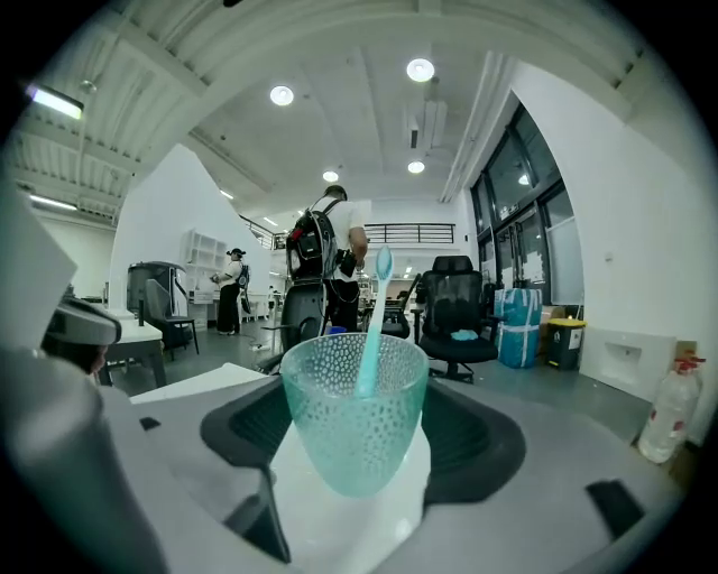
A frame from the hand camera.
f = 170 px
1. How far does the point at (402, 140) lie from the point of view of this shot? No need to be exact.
385 cm
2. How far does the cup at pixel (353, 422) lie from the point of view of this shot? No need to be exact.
6 cm
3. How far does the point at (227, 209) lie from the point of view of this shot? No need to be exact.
310 cm
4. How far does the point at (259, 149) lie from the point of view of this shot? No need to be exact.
401 cm
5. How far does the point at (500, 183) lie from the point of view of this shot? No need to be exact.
292 cm
